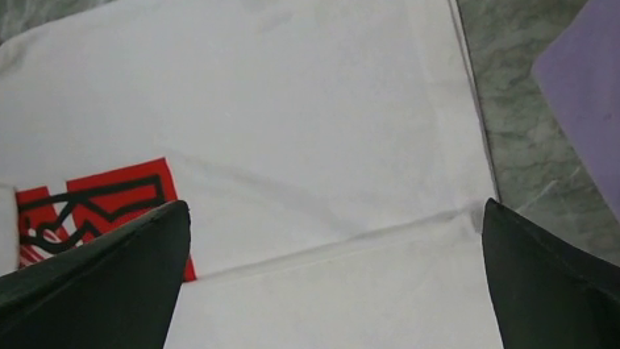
Question: What is the depth value of the lavender tee at (604, 62)? No need to be exact. Spell it out.
Answer: Twenty-one centimetres.

Question: Before grasping the lavender tee at (604, 62), should you move the gripper right?
Answer: Yes.

